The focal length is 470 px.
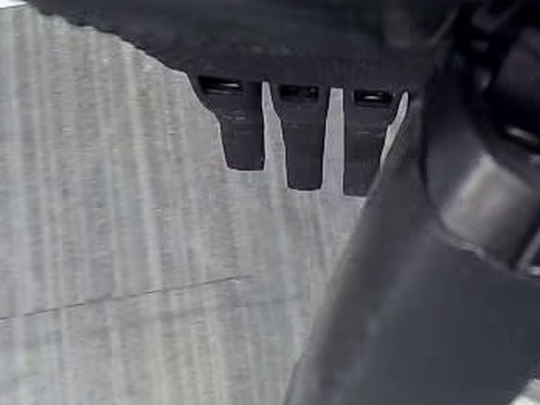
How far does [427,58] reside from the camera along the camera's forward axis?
6.1 cm

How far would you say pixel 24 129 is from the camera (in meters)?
0.757

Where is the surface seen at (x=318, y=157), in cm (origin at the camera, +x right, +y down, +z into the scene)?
(1.6, -1.4, 15.2)

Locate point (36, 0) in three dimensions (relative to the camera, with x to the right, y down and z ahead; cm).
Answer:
(-2.5, -2.3, 6.0)

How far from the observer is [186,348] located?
0.656 m

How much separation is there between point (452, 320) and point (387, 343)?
0.036 ft

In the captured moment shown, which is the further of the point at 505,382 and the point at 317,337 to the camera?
the point at 317,337

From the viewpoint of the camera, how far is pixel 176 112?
0.709 meters

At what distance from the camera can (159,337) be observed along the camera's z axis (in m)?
0.667

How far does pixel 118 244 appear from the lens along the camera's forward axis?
70.0 cm

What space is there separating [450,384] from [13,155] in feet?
2.583

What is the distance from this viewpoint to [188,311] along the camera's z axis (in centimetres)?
66.3

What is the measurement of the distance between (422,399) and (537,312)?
25mm

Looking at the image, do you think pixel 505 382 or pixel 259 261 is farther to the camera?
pixel 259 261

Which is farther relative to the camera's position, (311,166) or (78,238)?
(78,238)

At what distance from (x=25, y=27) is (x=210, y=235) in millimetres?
411

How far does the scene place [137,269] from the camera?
0.688m
